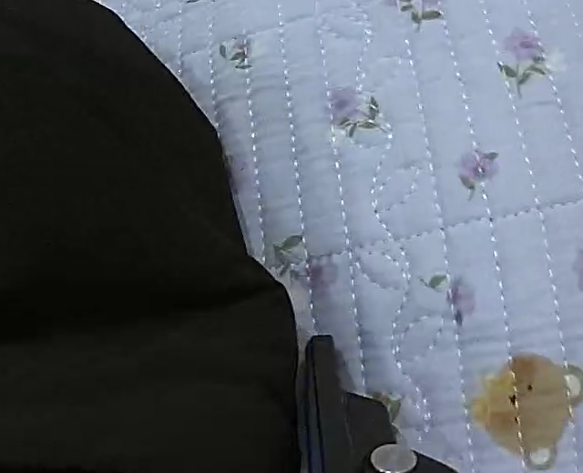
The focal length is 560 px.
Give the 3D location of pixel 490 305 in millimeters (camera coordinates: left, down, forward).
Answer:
(-43, 15, 117)

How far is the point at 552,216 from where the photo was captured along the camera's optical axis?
4.59 inches

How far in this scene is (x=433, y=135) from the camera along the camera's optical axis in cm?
13.4

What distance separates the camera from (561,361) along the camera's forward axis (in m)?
0.11

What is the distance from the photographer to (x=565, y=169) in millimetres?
118

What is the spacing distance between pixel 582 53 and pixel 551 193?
0.131 feet

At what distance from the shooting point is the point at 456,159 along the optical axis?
0.13 m

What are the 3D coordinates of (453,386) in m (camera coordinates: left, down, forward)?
(-0.034, 0.032, 0.114)

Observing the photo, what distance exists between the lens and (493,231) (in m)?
0.12

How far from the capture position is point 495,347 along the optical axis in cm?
11.4

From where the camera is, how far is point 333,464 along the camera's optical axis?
3.33 inches

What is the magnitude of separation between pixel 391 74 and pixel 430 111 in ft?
0.05

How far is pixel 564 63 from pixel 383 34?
0.05 m

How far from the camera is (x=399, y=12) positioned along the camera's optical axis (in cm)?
14.6

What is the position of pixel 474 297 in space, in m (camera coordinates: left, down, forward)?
(-0.040, 0.014, 0.119)
